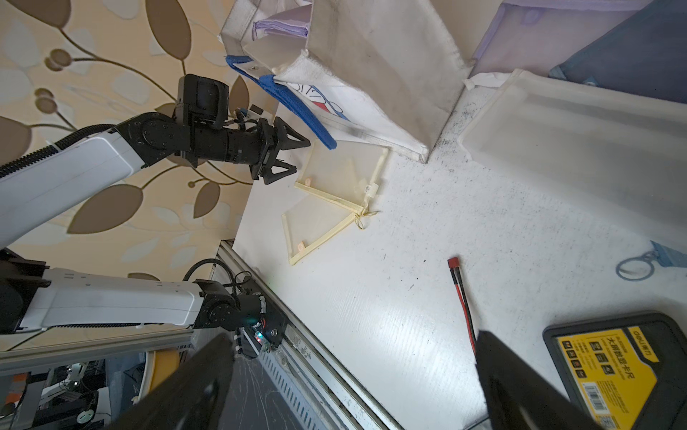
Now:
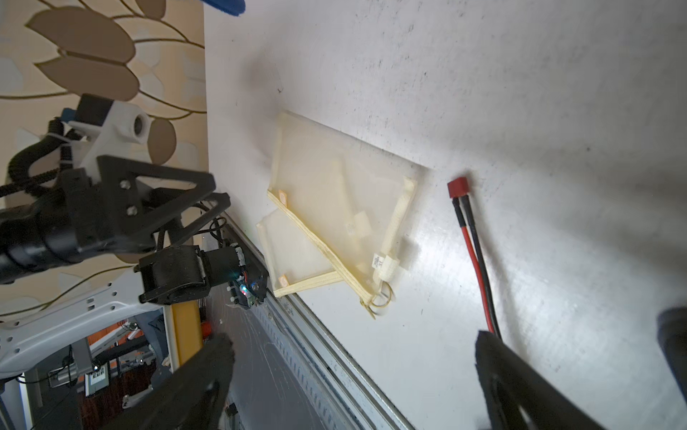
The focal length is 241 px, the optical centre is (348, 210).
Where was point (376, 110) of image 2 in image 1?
[406, 214]
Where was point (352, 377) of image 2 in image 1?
[365, 408]
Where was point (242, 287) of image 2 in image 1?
[257, 334]
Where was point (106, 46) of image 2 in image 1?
hidden
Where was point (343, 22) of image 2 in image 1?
[390, 165]
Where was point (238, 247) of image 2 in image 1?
[262, 296]
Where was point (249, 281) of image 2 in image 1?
[267, 328]
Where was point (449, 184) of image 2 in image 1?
[448, 260]
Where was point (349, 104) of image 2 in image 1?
[388, 207]
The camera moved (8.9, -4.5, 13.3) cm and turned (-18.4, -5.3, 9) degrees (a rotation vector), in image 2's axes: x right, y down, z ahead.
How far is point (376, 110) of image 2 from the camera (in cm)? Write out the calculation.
Match in image 1: (406, 214)
Lens distortion: small
Without the rotation = (406, 214) rotated by (18.4, 5.3, -9) degrees = (428, 121)
Disparity in x = 428 − 376 = 52 px
Pixels from centre = 428 − 348 = 80 px
Depth = (focal length × move right − pixels from centre × move ahead) / disparity = (241 × 8.9 − 80 × 13.3) / 52 = (2144.9 − 1064) / 52 = 1080.9 / 52 = 20.8 cm
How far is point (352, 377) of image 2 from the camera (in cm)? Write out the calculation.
Match in image 1: (365, 408)
Lens distortion: small, but non-square pixels can throw off triangulation
Depth by eye ≈ 28.3 cm
